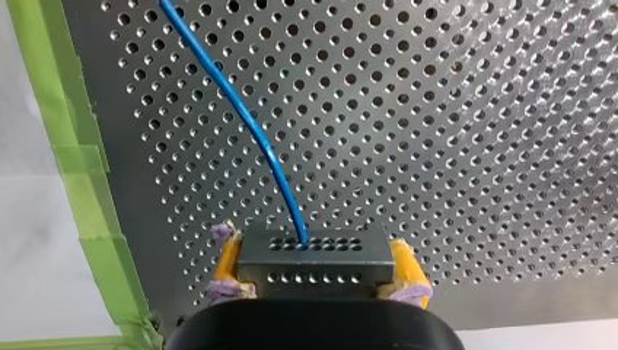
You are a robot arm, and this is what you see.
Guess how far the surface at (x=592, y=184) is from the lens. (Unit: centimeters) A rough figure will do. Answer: 38 cm
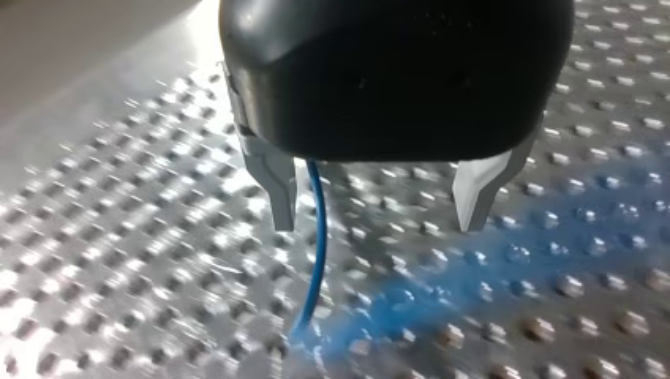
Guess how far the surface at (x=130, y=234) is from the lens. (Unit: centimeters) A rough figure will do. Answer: 21 cm
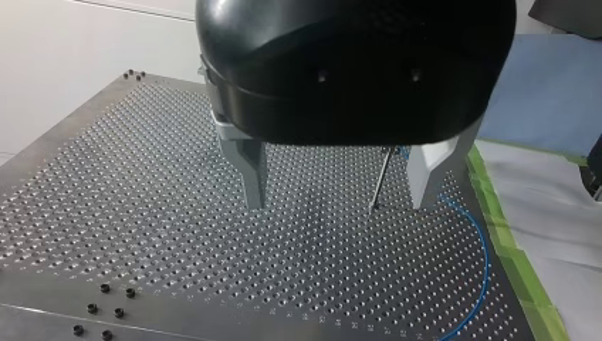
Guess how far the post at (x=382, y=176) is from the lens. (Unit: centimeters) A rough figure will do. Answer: 71 cm
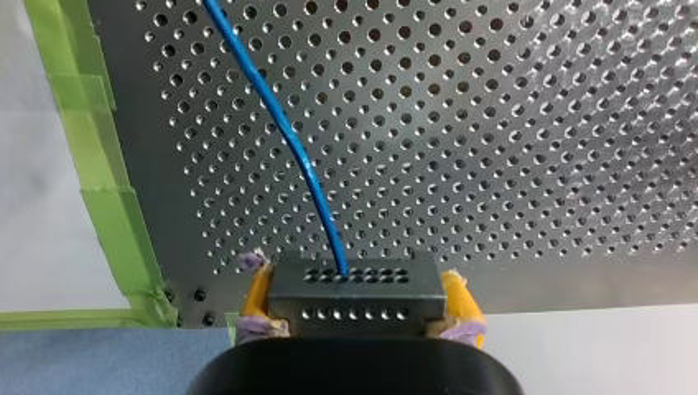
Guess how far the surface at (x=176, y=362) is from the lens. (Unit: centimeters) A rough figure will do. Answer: 59 cm
